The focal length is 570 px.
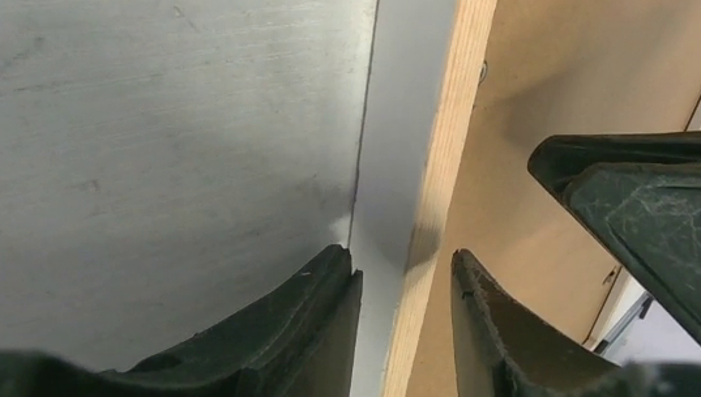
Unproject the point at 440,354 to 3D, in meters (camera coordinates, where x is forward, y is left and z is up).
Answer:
(0.229, -0.037, -0.064)

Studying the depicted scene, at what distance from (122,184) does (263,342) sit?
3.8 centimetres

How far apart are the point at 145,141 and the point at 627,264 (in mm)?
116

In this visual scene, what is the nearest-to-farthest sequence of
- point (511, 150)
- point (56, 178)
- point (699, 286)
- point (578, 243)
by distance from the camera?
1. point (56, 178)
2. point (699, 286)
3. point (511, 150)
4. point (578, 243)

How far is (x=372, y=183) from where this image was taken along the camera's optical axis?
14.2 centimetres

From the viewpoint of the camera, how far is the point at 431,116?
4.83 inches

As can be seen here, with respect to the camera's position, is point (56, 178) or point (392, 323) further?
point (392, 323)

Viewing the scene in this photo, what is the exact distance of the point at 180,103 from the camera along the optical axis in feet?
0.328

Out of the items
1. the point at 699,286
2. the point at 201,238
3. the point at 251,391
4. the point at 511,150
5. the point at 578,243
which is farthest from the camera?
the point at 578,243

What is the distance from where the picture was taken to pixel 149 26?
0.294 ft

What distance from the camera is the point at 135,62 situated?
0.091 meters

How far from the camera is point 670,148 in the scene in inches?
6.32

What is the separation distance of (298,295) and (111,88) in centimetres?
4.7

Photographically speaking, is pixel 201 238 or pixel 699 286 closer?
pixel 201 238

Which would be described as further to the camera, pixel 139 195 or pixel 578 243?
pixel 578 243

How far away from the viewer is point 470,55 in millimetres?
120

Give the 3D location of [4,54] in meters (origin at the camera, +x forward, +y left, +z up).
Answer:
(0.079, 0.044, 0.019)

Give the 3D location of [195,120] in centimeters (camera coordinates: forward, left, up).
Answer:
(10.4, 2.7, 1.4)

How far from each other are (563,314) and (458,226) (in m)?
0.225

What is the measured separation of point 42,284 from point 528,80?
5.53 inches

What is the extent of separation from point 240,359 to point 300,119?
0.058 m

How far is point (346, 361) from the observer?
126mm

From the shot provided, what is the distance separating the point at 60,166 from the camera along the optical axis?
3.60 inches
